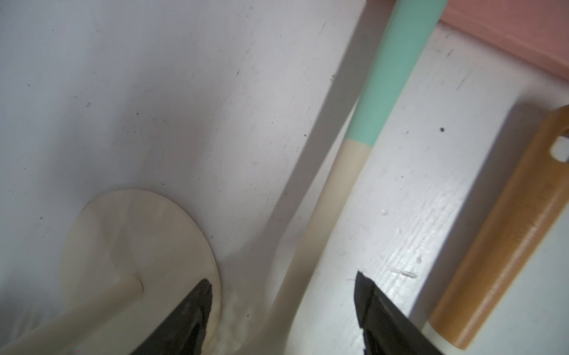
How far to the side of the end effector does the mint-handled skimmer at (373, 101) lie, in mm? Right 42 millimeters
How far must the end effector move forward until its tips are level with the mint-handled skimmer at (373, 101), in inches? Approximately 1.3 inches
